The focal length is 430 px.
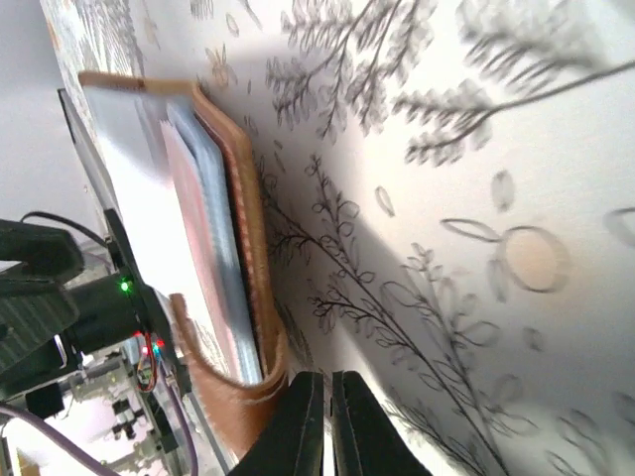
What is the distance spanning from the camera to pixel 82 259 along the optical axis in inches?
5.50

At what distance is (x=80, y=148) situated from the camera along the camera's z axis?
517mm

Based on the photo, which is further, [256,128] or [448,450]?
[256,128]

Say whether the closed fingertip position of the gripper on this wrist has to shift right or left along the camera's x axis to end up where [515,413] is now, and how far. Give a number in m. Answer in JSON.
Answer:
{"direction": "right", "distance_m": 0.027}

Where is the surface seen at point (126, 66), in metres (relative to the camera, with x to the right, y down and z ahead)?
(-0.092, -0.082, 0.206)

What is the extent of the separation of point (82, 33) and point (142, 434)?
3.639 meters

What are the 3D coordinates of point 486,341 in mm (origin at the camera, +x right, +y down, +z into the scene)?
(26, 16, 64)

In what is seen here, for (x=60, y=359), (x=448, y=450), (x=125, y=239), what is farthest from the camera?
(x=125, y=239)

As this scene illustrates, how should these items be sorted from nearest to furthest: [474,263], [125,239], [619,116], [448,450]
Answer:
[619,116] < [474,263] < [448,450] < [125,239]

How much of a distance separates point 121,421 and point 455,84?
4012mm

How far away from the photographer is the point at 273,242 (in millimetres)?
123

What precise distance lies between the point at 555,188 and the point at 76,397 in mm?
3801

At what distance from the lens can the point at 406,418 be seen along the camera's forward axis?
9.1 centimetres

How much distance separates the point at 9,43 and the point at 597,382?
0.610 m

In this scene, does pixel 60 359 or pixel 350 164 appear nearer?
pixel 350 164

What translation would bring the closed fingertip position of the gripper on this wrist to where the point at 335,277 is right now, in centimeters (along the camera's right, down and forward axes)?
(0.1, -2.6, 0.3)

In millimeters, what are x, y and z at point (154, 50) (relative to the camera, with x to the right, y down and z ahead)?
(-61, -70, 160)

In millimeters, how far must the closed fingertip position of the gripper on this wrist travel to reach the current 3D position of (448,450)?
26

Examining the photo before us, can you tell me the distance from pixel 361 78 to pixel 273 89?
0.102ft

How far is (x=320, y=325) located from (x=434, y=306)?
47mm

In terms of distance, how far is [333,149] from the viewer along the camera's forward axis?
8.3 cm

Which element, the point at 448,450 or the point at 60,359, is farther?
the point at 60,359

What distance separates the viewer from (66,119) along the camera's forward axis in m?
0.567

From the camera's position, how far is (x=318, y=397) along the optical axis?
82mm

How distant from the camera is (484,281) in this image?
2.40 inches

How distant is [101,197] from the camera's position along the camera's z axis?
49.0cm

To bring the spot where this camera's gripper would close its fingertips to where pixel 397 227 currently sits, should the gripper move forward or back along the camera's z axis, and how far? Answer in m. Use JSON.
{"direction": "back", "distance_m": 0.021}
